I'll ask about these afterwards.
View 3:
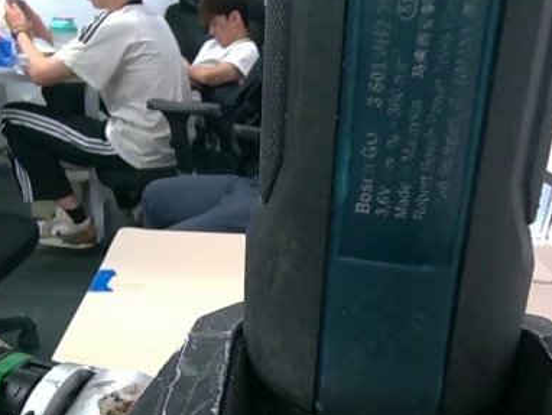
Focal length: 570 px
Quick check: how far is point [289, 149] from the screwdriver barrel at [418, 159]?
14mm
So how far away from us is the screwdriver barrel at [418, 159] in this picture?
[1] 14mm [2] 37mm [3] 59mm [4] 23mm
[3] 59mm
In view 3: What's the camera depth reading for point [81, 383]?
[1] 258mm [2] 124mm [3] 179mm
[1] 258mm
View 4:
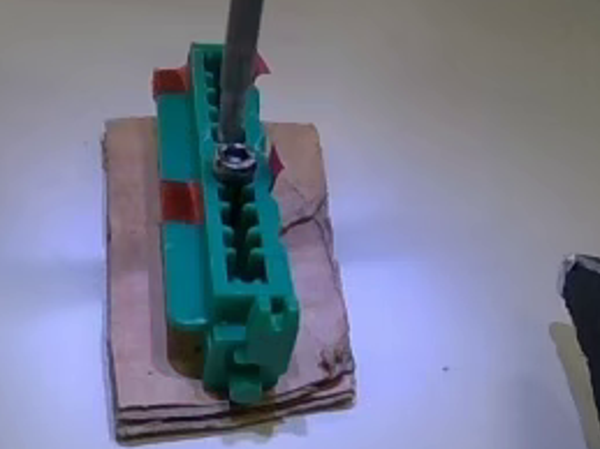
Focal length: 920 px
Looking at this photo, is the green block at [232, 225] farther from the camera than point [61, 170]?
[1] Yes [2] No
[2] No
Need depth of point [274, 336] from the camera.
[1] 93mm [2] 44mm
[1] 93mm
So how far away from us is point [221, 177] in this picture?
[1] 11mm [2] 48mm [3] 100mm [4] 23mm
[3] 100mm
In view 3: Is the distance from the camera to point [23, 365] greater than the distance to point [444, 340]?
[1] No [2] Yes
[2] Yes
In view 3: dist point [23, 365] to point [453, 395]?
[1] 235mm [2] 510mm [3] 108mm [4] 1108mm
[1] 235mm
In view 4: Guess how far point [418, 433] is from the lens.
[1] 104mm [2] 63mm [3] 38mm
[1] 104mm
